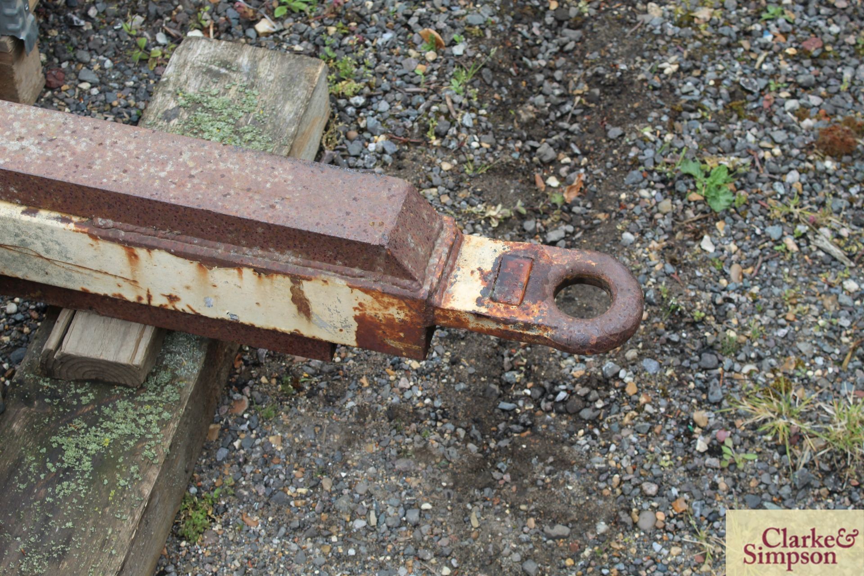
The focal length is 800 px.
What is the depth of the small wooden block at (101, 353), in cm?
240.8
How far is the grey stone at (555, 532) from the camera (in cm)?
260.0
